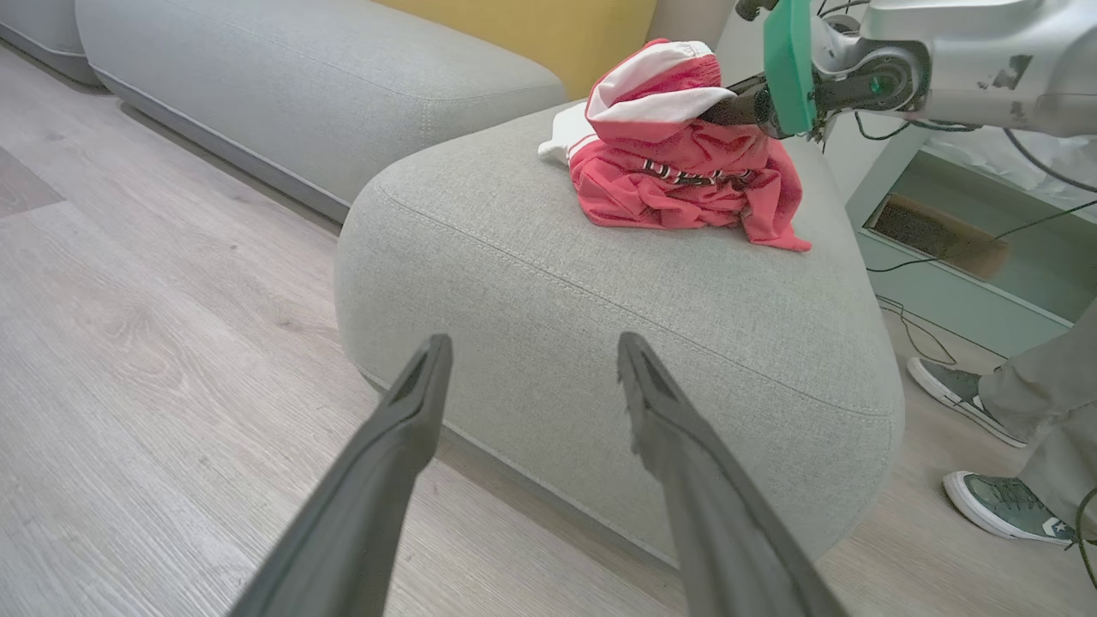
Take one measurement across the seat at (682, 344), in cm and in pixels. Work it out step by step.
Real size ≈ 54.7 cm
Endpoints: (335, 294), (898, 376)
Size in pixels = √((898 - 335)² + (376 - 294)²) = 569 px
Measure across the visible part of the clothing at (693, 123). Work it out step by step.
Real size ≈ 15.3 cm
Endpoints: (680, 229), (704, 44)
Size in pixels = √((704 - 680)² + (229 - 44)²) = 187 px
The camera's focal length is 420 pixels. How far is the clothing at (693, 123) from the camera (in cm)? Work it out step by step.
Depth = focal length × real size / size in pixels = 420 × 15.3 / 187 = 34.4 cm
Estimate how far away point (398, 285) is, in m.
0.405
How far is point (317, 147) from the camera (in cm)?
75.5
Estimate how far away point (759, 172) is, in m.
0.380
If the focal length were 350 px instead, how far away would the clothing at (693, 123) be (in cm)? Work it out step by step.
Depth = focal length × real size / size in pixels = 350 × 15.3 / 187 = 28.6 cm
